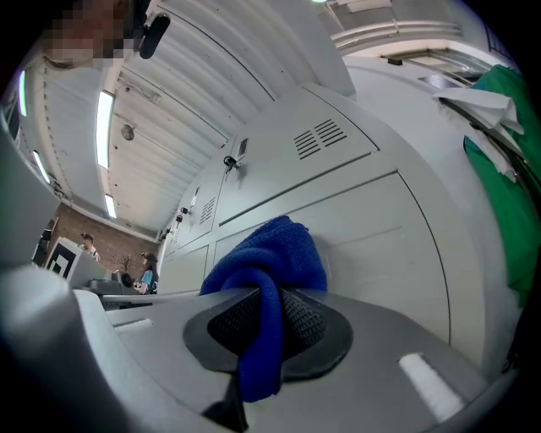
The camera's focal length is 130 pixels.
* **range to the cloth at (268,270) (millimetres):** 100
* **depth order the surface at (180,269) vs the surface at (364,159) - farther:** surface at (180,269)
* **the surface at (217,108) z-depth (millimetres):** 1082
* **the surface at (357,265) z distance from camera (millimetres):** 80
